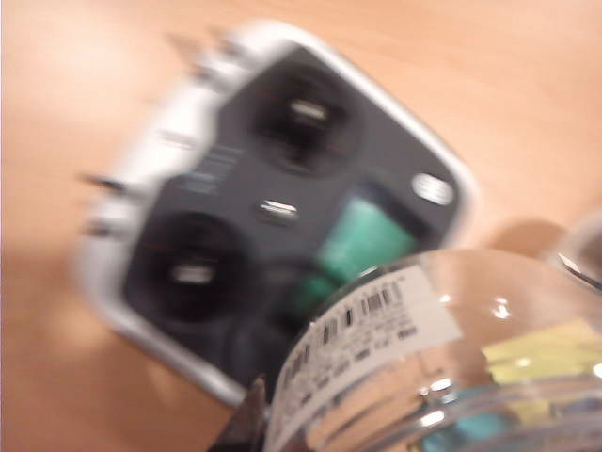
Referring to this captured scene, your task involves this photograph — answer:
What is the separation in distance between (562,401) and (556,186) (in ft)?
0.770

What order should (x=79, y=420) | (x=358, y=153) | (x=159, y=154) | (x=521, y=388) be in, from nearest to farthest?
(x=521, y=388) → (x=159, y=154) → (x=358, y=153) → (x=79, y=420)

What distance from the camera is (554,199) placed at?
26.6 centimetres

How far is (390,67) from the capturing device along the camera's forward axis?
260 millimetres

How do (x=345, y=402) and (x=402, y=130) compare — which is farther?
(x=402, y=130)

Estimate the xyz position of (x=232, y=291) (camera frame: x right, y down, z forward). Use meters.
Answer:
(-0.034, 0.029, 0.190)

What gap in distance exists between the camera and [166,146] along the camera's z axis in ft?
0.594

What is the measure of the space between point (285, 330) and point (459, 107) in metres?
0.172

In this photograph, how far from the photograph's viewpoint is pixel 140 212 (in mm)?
178

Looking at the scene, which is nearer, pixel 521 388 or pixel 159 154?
pixel 521 388

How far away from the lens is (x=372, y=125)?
8.00 inches

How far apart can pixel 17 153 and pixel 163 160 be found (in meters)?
0.115

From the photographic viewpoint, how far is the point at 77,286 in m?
0.235

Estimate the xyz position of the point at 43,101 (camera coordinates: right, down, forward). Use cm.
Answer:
(-14.8, -7.0, 23.9)

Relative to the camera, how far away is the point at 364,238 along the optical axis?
0.203 m

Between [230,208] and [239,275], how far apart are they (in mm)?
30

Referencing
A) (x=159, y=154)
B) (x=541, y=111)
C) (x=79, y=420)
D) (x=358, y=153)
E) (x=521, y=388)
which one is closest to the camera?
(x=521, y=388)

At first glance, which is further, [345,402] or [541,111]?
[541,111]

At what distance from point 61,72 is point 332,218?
6.95 inches

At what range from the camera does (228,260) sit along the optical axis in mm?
189

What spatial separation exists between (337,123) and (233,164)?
0.052m

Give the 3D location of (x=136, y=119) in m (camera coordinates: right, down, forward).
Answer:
(-0.098, -0.061, 0.244)

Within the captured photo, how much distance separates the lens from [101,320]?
235 mm
